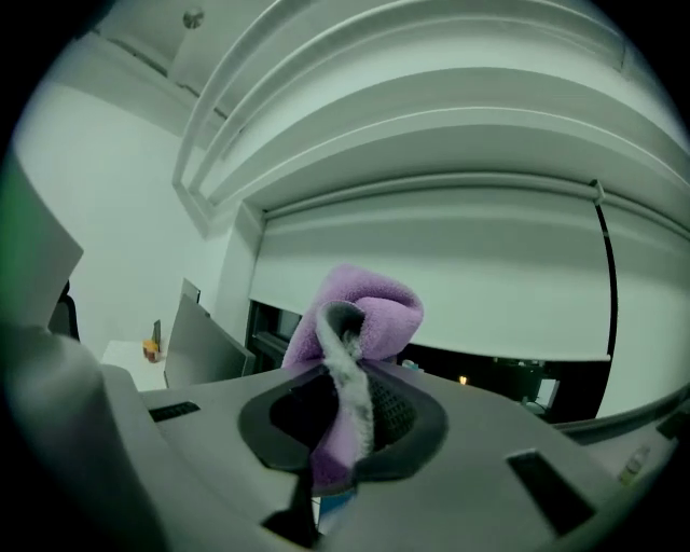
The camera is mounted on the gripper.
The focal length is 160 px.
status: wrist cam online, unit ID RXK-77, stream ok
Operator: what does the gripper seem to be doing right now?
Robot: It seems to be holding up a folded purple cloth.
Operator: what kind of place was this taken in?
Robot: an indoor office-like room
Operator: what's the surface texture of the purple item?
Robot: fuzzy, like terry or microfiber
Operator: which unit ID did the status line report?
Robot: The status line reported unit ID RXK-77.
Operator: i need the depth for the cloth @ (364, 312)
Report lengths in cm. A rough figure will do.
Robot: 11 centimetres, roughly.
